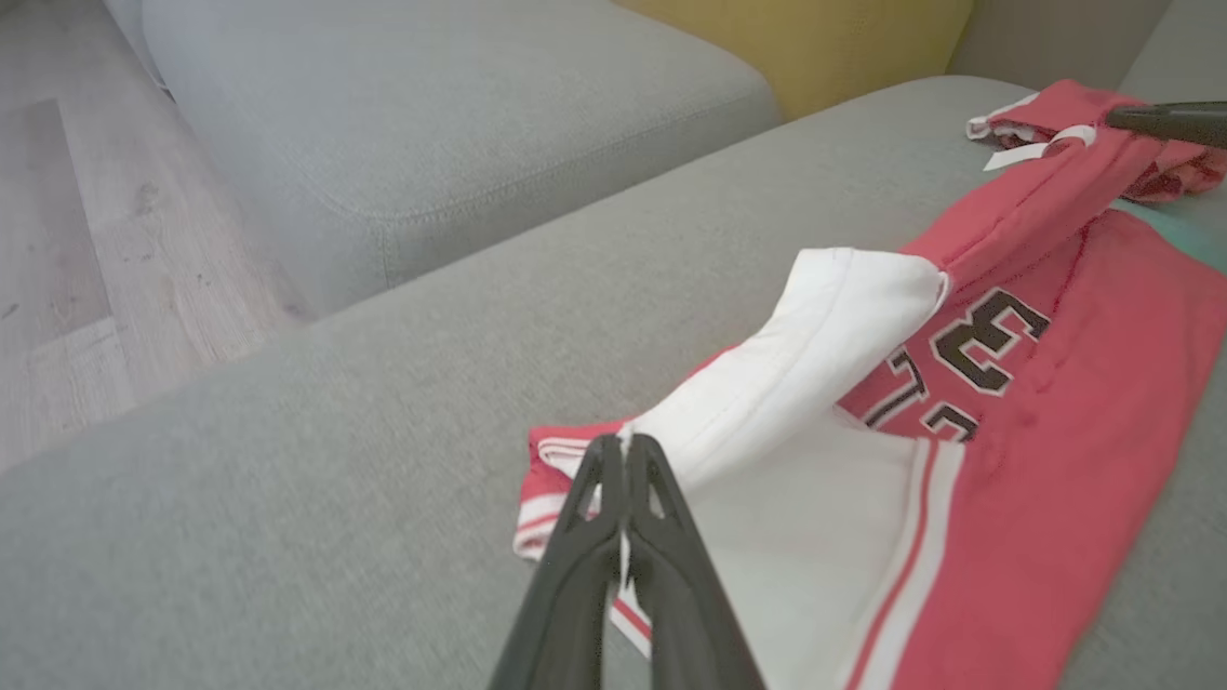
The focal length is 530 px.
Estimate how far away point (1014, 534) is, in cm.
19.7
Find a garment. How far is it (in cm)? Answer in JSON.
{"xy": [920, 445], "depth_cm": 22.5}
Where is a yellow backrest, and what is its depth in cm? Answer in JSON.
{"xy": [834, 50], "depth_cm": 61.9}
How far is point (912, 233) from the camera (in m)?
0.33
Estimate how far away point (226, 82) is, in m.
0.60
